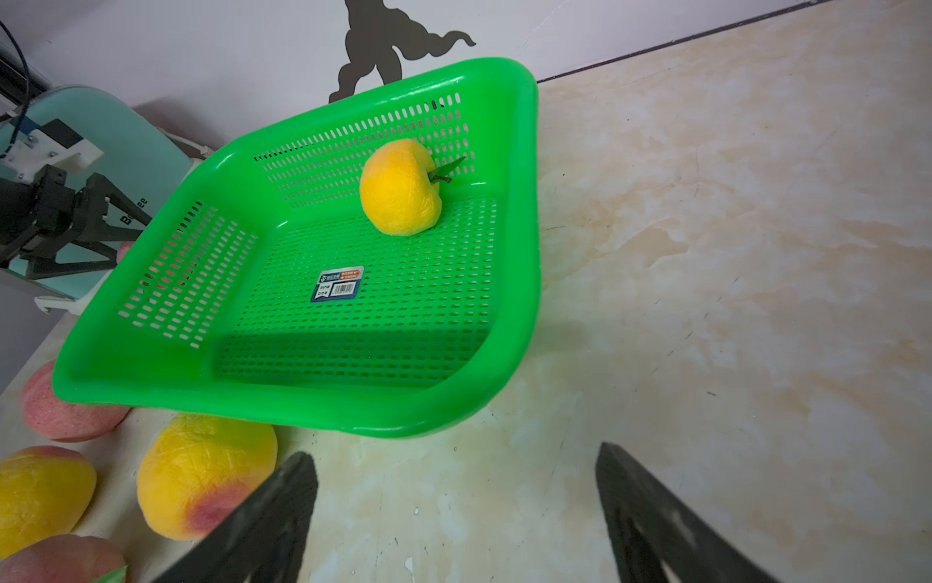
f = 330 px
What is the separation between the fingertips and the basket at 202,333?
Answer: It measures 35.2 cm.
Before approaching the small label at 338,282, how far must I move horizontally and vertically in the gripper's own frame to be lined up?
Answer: You'd move 12.0 cm to the left and 5.7 cm down.
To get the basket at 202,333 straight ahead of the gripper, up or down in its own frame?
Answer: To aim directly at the basket at 202,333, the end effector must shift, in its own frame, down.
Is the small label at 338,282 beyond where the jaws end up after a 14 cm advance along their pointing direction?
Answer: Yes.
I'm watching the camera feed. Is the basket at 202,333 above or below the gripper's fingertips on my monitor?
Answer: The basket at 202,333 appears above the gripper's fingertips in the photo.
